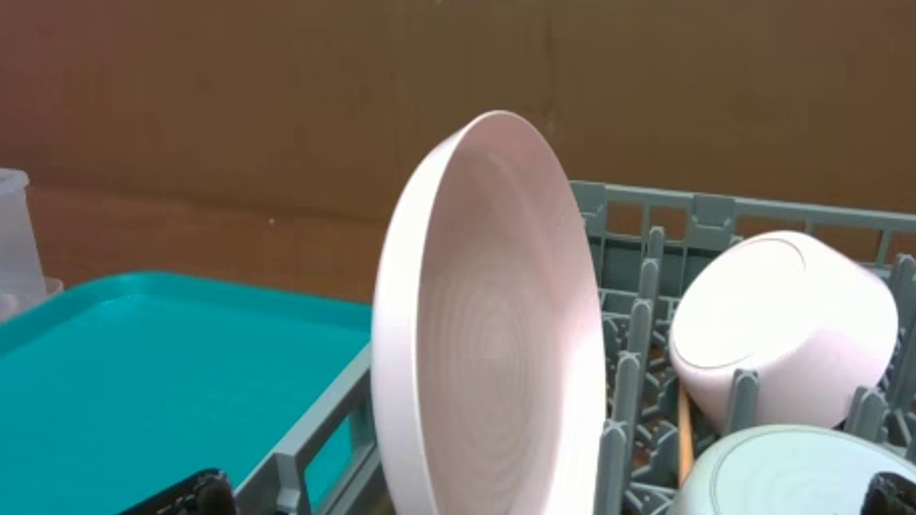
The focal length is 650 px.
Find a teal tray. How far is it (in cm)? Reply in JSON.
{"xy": [143, 383], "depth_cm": 42.0}
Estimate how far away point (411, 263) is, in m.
0.172
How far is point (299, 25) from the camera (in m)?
0.623
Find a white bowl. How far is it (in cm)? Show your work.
Position in the image: (784, 311)
Endpoints: (709, 418), (848, 259)
Apparent size = √((848 − 709)² + (418 − 259)²) = 211 px
True size ≈ 10.3 cm
Distance = focal length × true size / apparent size = 650 × 10.3 / 211 = 31.7 cm
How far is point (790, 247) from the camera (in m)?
0.327
